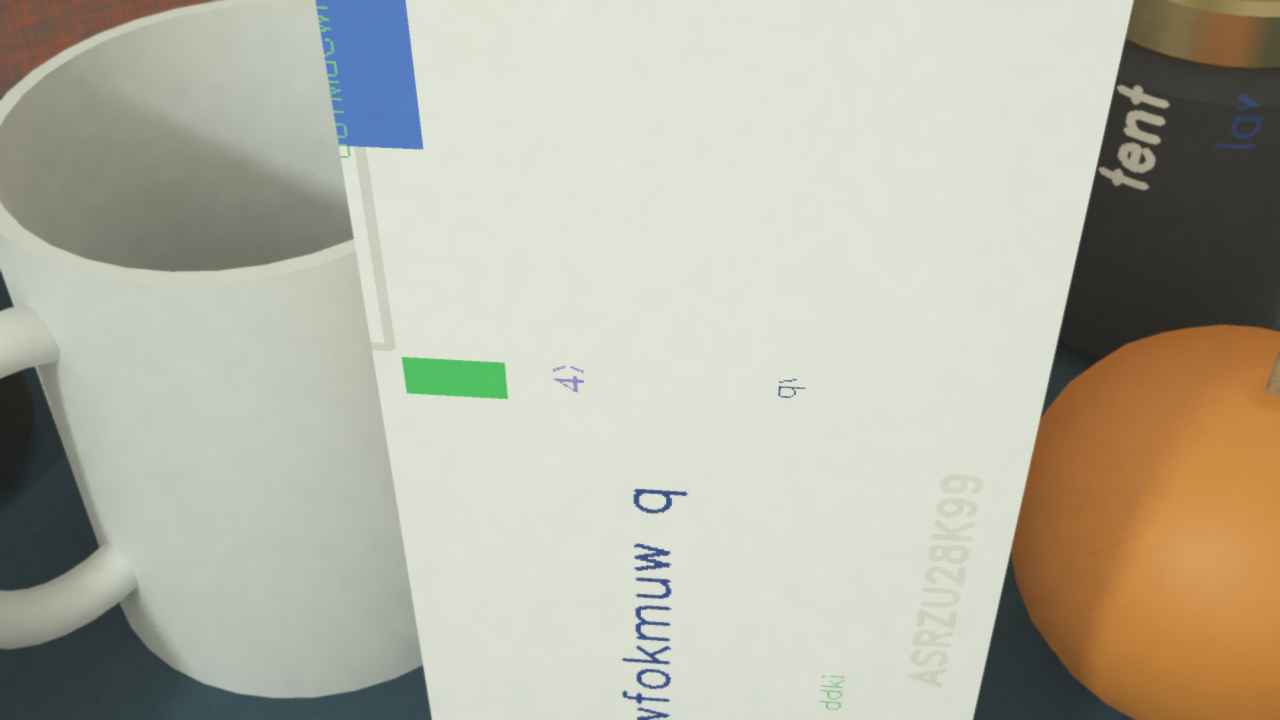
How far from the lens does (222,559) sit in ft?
0.885

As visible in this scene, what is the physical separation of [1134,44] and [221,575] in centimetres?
20.2

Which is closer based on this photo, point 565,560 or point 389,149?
point 389,149

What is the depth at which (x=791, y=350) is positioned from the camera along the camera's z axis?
0.171 metres

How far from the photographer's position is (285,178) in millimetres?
316

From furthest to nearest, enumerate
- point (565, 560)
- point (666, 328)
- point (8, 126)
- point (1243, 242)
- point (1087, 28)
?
point (1243, 242) > point (8, 126) > point (565, 560) > point (666, 328) > point (1087, 28)

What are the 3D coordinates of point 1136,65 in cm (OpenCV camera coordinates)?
(9.9, -5.9, 31.3)

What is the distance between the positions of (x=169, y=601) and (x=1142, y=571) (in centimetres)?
16.9

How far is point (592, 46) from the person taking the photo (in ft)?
0.487

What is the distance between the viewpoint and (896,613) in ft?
0.653

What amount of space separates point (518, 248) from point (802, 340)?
3.2cm

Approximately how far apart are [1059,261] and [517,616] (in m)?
0.087

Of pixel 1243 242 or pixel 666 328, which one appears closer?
pixel 666 328

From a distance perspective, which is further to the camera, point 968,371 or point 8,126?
point 8,126

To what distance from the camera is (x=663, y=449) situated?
0.183m

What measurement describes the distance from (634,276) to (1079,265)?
20.5cm

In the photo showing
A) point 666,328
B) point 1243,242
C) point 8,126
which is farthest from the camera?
point 1243,242

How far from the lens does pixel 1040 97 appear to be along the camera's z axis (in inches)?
5.81

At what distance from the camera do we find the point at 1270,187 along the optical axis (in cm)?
32.1

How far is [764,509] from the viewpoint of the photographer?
7.42 inches

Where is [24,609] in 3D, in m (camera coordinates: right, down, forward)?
(-0.106, 0.043, 0.272)

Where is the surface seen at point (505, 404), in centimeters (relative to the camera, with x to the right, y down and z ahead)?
(-1.5, 0.5, 18.1)

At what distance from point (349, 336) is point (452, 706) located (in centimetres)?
6.0
